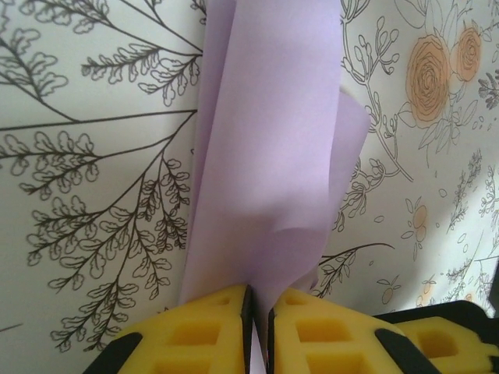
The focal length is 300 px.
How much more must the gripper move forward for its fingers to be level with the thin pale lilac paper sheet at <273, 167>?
Close to 0.6 cm.
